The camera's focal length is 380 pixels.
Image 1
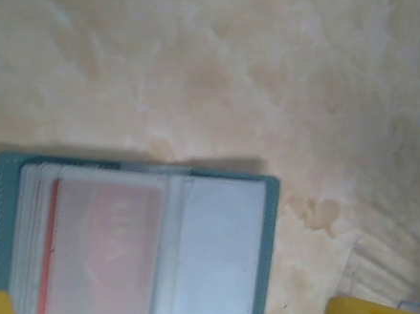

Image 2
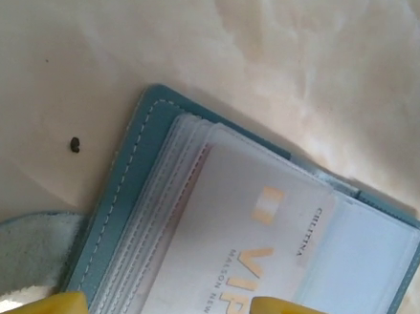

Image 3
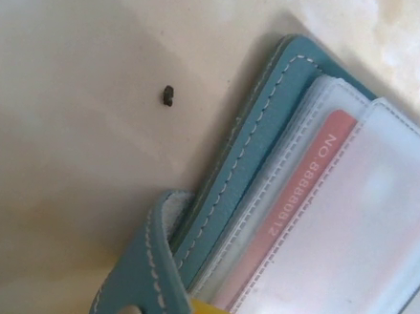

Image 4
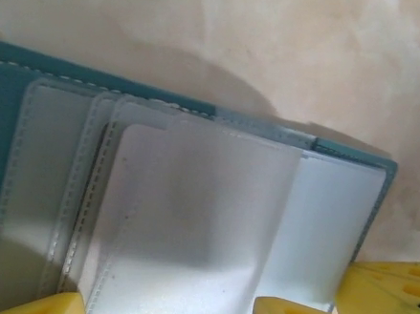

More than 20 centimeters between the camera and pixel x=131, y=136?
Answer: No.
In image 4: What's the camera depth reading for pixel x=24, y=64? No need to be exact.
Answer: 7 centimeters.
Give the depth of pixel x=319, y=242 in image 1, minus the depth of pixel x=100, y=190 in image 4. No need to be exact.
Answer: 20 centimeters.
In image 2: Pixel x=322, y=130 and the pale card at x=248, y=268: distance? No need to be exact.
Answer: 6 centimeters.
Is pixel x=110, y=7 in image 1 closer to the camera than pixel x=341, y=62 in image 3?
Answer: No.
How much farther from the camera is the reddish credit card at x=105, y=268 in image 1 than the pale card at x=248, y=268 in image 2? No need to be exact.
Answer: 5 centimeters.
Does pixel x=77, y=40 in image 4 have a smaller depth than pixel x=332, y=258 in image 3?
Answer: Yes.
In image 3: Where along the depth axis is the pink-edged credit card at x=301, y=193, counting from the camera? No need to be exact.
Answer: 9 centimeters.
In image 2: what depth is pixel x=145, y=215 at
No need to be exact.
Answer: 10 centimeters.
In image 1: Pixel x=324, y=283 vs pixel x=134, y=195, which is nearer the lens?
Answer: Pixel x=134, y=195.
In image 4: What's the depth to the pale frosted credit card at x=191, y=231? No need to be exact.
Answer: 10 centimeters.
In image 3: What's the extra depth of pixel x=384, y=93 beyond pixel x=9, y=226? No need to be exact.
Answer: 4 centimeters.
